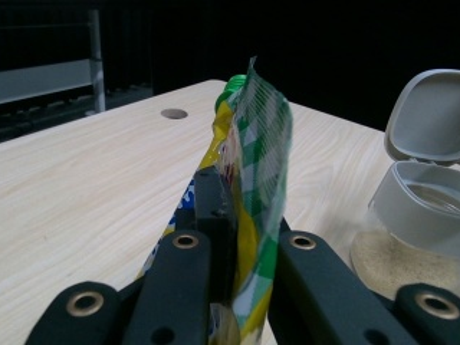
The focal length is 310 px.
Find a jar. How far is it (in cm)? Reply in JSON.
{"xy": [431, 216], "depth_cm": 21.8}
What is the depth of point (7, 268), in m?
0.264
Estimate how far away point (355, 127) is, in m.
0.594
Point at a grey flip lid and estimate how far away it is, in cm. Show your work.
Position in the image: (446, 117)
Edges: (438, 160), (449, 70)
Size in pixels = √((449 − 438)² + (160 − 70)²) = 91 px
Physical size ≈ 8.0 cm
Distance = focal length × physical size ÷ size in pixels = 310 × 8.0 ÷ 91 = 27.3 cm
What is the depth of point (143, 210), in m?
0.341
